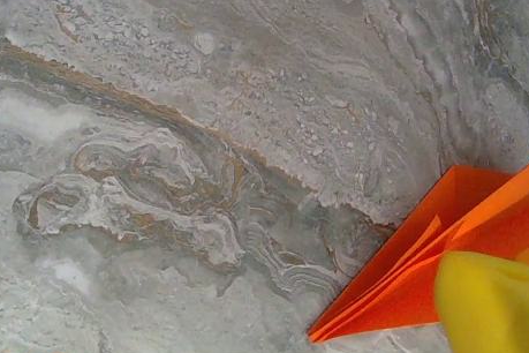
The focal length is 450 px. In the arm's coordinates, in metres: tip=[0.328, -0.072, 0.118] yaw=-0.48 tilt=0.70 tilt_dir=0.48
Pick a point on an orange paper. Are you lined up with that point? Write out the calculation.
Orange paper: at (400, 271)
Spot straight below the gripper: (97, 220)
Gap right in the picture ≈ 0.159 m
Gap up in the picture ≈ -0.035 m
Picture right, in the arm's axes = (cos(yaw), sin(yaw)) = (cos(-0.48), sin(-0.48)) = (0.887, -0.462)
Picture up, in the arm's axes = (-sin(yaw), cos(yaw)) = (0.462, 0.887)
Move = gap right × picture right + gap up × picture up = 0.159 × (0.887, -0.462) + (-0.035) × (0.462, 0.887) = (0.125, -0.105) m
New position = tip + move = (0.328, -0.072) + (0.125, -0.105) = (0.453, -0.177) m
Distance to move = √(0.125² + (-0.105)²) = 0.163 m
Lined up (within 0.02 m)? 0.163 ≥ 0.02, so no
